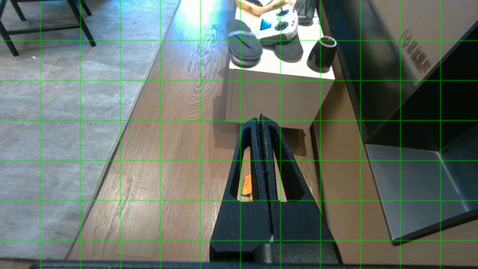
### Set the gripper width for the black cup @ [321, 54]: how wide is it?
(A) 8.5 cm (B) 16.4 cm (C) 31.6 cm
(A)

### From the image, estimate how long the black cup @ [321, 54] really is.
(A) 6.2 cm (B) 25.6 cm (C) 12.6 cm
(C)

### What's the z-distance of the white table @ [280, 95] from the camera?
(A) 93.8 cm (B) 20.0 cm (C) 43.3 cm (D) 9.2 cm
(A)

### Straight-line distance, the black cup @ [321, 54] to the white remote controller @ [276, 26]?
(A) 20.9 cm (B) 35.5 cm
(A)

